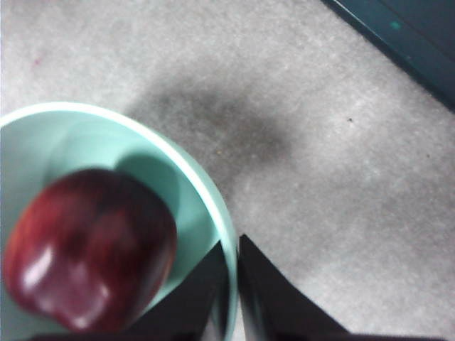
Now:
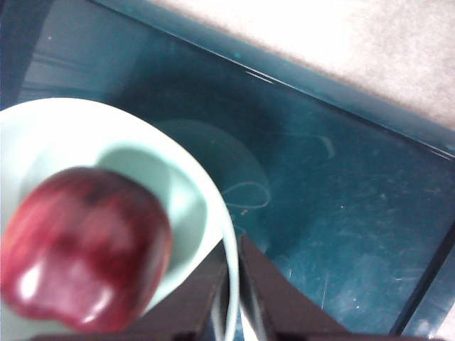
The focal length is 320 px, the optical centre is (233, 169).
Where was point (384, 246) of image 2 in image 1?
out of view
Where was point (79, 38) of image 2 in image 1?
out of view
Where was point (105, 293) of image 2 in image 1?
moved
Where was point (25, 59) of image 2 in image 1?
out of view
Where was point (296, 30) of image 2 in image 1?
out of view
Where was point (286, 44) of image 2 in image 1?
out of view
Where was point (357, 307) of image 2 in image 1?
out of view
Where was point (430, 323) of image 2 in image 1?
out of view
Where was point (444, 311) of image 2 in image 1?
out of view
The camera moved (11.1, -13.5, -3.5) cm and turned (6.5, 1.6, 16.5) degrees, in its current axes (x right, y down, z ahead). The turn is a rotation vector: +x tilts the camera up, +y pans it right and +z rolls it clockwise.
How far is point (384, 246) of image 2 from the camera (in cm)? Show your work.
Match in image 1: out of view, so can't triangulate
Depth by eye ≈ 14.2 cm
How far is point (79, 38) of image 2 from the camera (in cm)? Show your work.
Match in image 1: out of view, so can't triangulate
Depth by eye ≈ 16.0 cm
